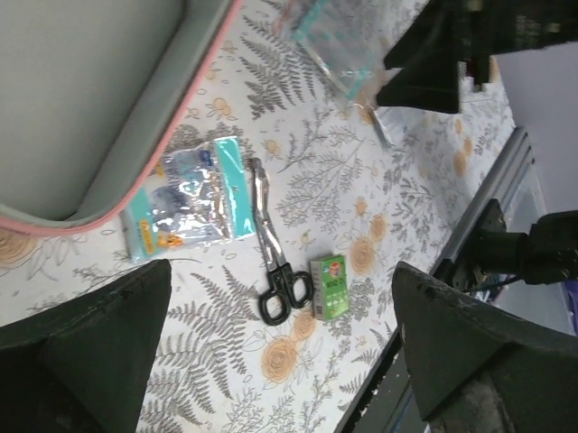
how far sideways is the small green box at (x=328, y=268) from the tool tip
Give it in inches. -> Right 1.7 in.
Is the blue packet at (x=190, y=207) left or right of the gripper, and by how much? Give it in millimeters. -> Left 65 mm.
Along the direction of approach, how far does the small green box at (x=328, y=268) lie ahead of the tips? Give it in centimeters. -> 12.2 cm.
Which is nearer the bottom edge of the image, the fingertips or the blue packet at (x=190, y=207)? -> The fingertips.
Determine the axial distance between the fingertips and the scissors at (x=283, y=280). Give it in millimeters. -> 103 mm.
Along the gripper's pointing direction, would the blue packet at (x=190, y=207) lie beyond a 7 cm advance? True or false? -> True.
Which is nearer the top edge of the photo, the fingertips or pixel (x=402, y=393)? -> The fingertips.
